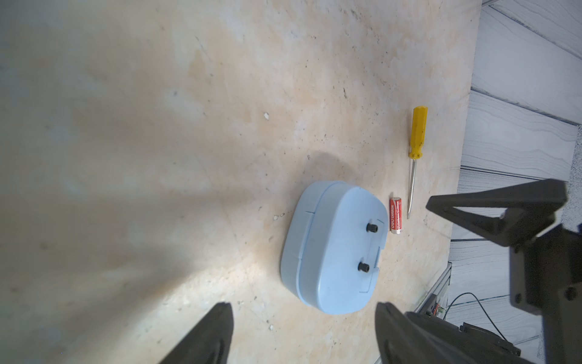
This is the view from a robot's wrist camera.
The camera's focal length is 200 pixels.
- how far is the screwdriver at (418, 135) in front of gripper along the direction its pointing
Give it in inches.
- 8.9 inches.
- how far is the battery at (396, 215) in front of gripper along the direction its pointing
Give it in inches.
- 6.5 inches.
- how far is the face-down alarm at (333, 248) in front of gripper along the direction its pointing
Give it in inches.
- 1.7 inches.
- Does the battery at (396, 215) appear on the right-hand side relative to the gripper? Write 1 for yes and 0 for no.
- 1
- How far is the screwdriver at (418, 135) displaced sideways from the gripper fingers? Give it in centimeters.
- 17.1 centimeters right.
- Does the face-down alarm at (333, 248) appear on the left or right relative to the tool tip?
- Right.
